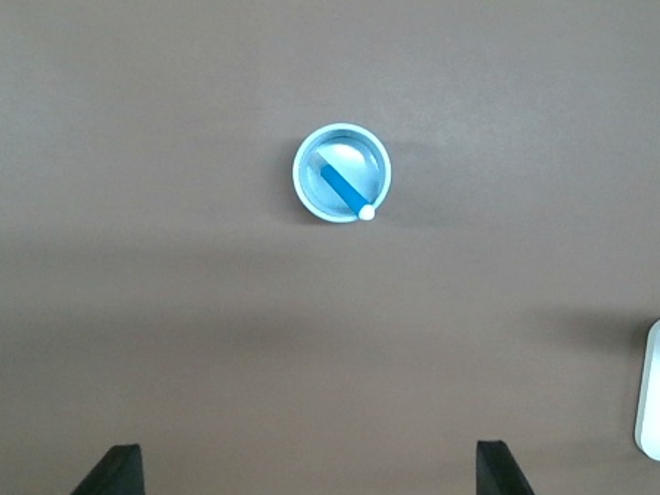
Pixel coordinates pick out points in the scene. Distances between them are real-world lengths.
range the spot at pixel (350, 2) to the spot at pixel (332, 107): 0.110 m.
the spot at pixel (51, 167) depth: 0.618 m.
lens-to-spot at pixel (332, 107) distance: 0.605 m.
